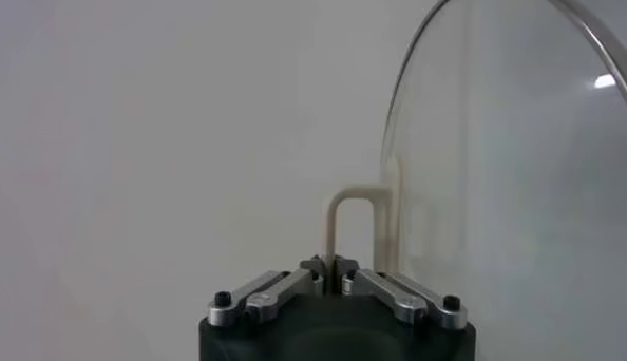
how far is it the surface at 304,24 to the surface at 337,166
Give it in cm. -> 21.6
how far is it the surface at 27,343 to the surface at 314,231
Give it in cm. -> 53.6
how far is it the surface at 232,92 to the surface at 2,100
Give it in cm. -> 37.5
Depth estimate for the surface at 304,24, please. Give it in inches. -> 20.2
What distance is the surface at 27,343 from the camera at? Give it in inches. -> 23.5
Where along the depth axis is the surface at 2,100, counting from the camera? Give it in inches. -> 21.7
